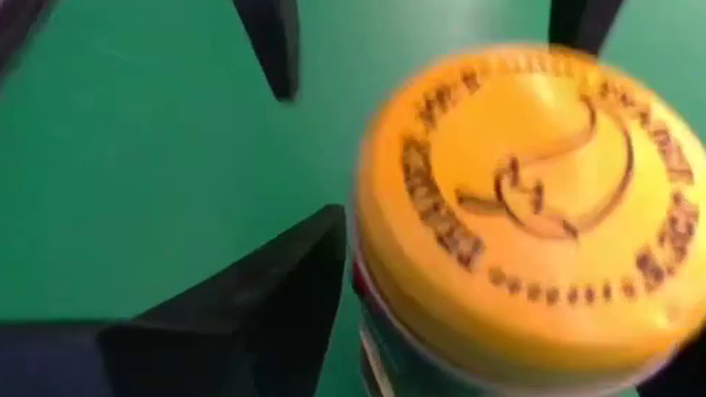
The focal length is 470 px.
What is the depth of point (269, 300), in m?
0.065
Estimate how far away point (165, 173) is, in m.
0.175
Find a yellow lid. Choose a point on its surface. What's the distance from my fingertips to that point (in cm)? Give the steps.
Where the fingertips would meet: at (457, 231), depth ≈ 10.9 cm
Yellow lid: at (546, 220), depth ≈ 5.8 cm
Forward = object depth − fingertip depth = 5.8 − 10.9 = -5.1 cm
Right of the fingertips ≈ 0.6 cm
Down from the fingertips ≈ -1.0 cm
Total distance = √(forward² + right² + down²) = √((-5.1)² + 0.6² + (-1.0)²) = 5.2 cm
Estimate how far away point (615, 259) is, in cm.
5.6
